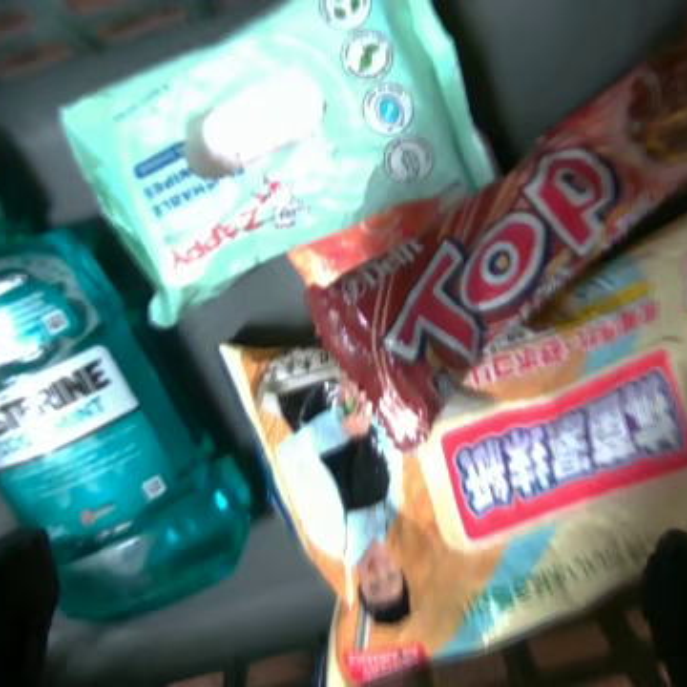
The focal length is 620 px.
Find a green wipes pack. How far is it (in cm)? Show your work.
Position in the image: (296, 130)
Endpoints: (108, 216), (457, 63)
Apparent size = √((457 − 108)² + (216 − 63)²) = 381 px
Real size ≈ 11.6 cm
Distance = focal length × real size ÷ apparent size = 620 × 11.6 ÷ 381 = 18.9 cm
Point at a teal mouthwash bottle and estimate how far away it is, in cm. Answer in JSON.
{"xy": [18, 346], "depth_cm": 19.2}
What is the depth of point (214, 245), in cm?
18.7
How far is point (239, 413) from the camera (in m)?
0.240
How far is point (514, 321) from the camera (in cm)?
18.8
